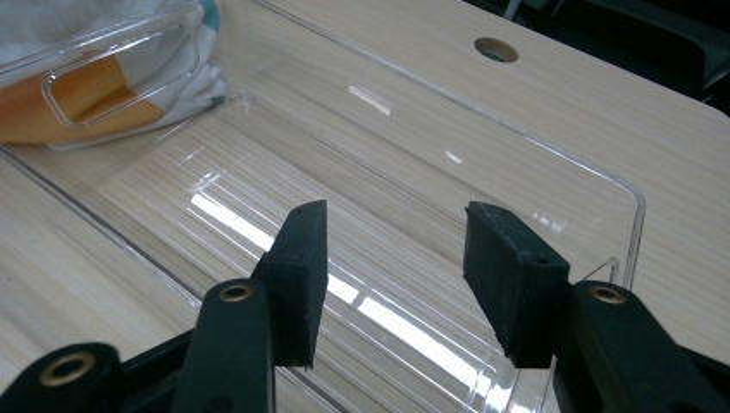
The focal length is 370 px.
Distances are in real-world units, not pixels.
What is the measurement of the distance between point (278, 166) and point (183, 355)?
192 millimetres

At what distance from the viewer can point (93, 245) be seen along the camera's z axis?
19.7 cm

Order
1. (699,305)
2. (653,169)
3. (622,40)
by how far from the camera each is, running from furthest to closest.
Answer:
(622,40) > (653,169) > (699,305)

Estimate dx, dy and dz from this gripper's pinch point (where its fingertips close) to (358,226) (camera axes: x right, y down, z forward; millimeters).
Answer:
(-12, 3, 119)

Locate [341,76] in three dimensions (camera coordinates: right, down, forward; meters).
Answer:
(-0.019, -0.113, 0.322)

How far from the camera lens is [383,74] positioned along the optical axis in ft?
1.10

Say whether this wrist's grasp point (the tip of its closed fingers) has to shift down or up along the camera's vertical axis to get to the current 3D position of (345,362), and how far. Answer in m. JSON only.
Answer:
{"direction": "down", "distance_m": 0.067}

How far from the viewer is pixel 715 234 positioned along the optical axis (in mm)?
281

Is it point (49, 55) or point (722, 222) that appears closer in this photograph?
point (49, 55)

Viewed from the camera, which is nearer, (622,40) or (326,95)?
(326,95)

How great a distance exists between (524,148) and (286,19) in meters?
0.26

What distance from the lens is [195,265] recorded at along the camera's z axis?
0.652ft

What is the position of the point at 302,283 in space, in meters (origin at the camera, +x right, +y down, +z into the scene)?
(-0.012, 0.015, 0.073)

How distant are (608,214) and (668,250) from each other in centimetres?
4.5

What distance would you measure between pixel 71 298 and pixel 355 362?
5.54 inches

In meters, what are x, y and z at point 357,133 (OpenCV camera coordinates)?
(-0.005, -0.056, 0.282)

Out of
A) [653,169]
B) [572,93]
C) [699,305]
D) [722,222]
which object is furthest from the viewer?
[572,93]

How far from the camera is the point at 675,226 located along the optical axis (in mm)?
279

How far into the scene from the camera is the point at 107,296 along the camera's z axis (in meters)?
0.18

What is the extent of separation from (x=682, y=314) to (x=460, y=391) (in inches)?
6.35

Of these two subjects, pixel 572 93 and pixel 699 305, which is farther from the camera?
pixel 572 93

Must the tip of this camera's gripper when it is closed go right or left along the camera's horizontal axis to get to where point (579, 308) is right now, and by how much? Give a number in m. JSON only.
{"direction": "right", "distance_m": 0.029}

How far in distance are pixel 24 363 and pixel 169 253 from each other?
7.2 cm

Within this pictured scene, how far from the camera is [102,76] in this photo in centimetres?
20.2

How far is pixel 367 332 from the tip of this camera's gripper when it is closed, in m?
0.10

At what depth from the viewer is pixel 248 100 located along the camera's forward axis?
28.5cm

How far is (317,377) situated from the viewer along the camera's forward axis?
6.88 inches
